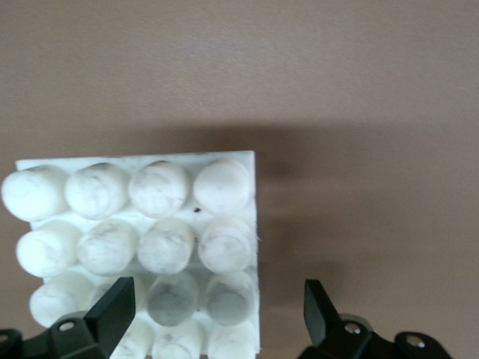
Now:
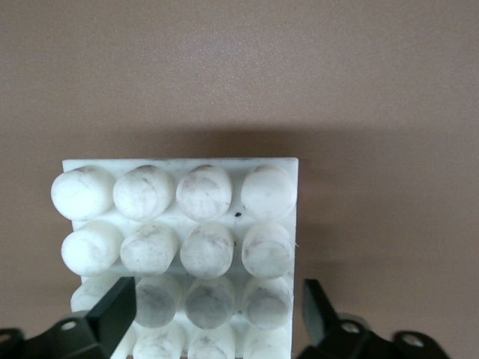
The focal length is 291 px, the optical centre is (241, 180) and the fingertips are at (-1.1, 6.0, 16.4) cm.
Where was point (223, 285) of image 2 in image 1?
[183, 282]
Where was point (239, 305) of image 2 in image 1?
[201, 301]
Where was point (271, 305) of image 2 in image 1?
[231, 300]
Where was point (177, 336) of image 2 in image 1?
[141, 335]
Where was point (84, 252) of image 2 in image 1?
[39, 253]
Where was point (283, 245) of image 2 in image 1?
[238, 239]
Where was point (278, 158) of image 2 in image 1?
[234, 152]
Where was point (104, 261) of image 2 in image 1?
[60, 261]
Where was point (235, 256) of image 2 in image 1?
[194, 251]
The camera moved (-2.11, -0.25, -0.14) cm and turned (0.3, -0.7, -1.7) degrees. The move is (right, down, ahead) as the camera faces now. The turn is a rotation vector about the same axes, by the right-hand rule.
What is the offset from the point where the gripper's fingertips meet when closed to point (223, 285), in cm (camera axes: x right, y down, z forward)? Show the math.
Same point in image 1: (183, 282)
Lens distortion: small
Without the rotation = (183, 282) rotated by (-0.3, 0.7, 1.7) degrees = (184, 282)
Disparity in x = 184 - 223 = -39 px
Pixels from centre = 184 - 241 = -57 px
Depth = (focal length × move right - pixels from centre × move ahead) / disparity = (291 × (-2.11) - (-57) × (-0.14)) / (-39) = (-614.01 - 7.98) / (-39) = -621.99 / (-39) = 15.9 cm
Right of the camera = (x - centre x) × depth / focal length = (223 - 241) × 15.9 / 291 = -1.0 cm
Down from the camera = (y - centre y) × depth / focal length = (285 - 180) × 15.9 / 291 = 5.7 cm
Offset = (right, down, depth) - fingertips = (-1.0, 5.7, 15.9) - (-1.1, 6.0, 16.4) = (0.1, -0.3, -0.5) cm
Between the fingers? yes
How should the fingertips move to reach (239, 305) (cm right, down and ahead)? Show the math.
Same point in image 1: (201, 301)
Lens distortion: small
Without the rotation = (201, 301) rotated by (-0.3, 0.7, 1.7) degrees = (201, 301)
Disparity in x = 201 - 239 = -38 px
Pixels from centre = 201 - 241 = -40 px
Depth = (focal length × move right - pixels from centre × move ahead) / disparity = (291 × (-2.11) - (-40) × (-0.14)) / (-38) = (-614.01 - 5.6) / (-38) = -619.61 / (-38) = 16.3 cm
Right of the camera = (x - centre x) × depth / focal length = (239 - 241) × 16.3 / 291 = -0.1 cm
Down from the camera = (y - centre y) × depth / focal length = (305 - 180) × 16.3 / 291 = 7.0 cm
Offset = (right, down, depth) - fingertips = (-0.1, 7.0, 16.3) - (-1.1, 6.0, 16.4) = (1.0, 1.0, -0.1) cm
Between the fingers? maybe
